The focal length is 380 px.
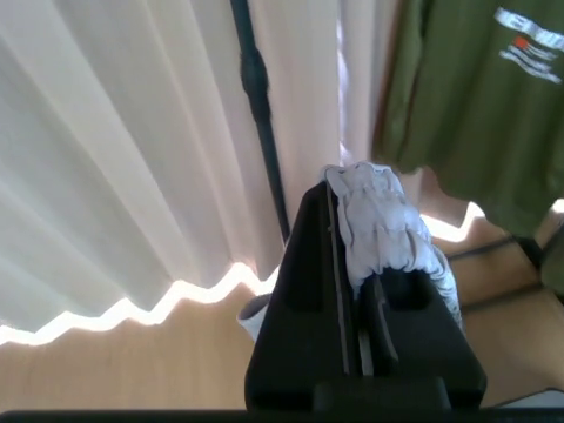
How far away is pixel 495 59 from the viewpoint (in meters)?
0.563

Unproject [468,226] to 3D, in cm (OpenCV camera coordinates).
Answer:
(60.2, 4.7, 120.8)

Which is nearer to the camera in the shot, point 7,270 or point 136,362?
point 7,270

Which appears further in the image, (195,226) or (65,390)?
(65,390)

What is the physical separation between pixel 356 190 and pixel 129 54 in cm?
61.3

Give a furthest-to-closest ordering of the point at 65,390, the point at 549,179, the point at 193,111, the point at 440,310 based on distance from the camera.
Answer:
the point at 65,390
the point at 193,111
the point at 549,179
the point at 440,310

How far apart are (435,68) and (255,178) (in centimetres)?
43.1

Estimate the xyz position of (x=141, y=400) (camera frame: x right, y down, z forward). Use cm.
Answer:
(-38.1, 51.4, 107.6)

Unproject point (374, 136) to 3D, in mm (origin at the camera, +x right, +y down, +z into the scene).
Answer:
(197, -161, 816)

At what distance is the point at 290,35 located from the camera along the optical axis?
638 mm

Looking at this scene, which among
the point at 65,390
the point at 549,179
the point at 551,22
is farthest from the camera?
the point at 65,390

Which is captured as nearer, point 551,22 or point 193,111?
point 551,22

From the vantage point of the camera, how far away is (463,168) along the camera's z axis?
739 mm

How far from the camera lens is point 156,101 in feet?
2.276

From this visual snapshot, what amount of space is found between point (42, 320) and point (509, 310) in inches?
52.80

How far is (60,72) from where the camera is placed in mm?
605

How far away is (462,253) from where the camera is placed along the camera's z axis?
116.2cm

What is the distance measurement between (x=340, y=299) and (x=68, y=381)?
4.308 feet

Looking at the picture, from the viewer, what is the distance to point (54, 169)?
0.769m

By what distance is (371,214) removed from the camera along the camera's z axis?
0.338ft

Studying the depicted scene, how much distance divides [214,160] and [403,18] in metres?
0.456

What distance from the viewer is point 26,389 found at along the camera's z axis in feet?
3.792

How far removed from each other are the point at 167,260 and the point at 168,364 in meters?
0.300
